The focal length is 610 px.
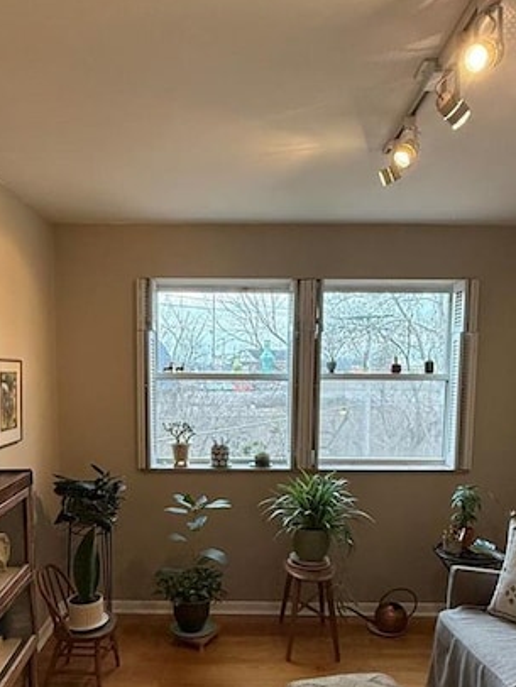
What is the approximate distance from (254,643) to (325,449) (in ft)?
4.27

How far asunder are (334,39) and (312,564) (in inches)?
102

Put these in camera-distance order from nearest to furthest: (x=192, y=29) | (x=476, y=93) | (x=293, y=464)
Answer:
1. (x=192, y=29)
2. (x=476, y=93)
3. (x=293, y=464)

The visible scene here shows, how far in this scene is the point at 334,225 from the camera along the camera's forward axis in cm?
397

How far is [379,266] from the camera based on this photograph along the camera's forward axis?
3.97 meters

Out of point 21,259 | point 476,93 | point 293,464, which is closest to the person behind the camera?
point 476,93

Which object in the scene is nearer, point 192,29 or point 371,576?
point 192,29

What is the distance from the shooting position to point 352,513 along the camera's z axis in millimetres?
3698

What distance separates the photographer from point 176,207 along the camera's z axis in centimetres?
349

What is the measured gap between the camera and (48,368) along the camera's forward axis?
12.0 ft

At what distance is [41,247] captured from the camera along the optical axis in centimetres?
362

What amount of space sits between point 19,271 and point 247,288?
1422 millimetres

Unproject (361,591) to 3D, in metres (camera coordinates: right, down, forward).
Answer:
(0.67, 1.64, 3.79)

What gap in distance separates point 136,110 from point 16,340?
4.77 ft

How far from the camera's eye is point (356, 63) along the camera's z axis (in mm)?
1866

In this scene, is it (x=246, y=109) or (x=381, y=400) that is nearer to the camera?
(x=246, y=109)

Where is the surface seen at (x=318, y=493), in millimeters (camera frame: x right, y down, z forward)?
(337, 864, 3343)

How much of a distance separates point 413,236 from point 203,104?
2196 mm

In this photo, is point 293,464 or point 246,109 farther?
point 293,464

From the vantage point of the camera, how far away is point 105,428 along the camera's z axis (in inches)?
151

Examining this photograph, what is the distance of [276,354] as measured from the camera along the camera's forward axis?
398 centimetres

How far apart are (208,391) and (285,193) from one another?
138 cm

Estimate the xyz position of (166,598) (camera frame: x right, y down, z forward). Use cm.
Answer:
(-58, 163, 362)
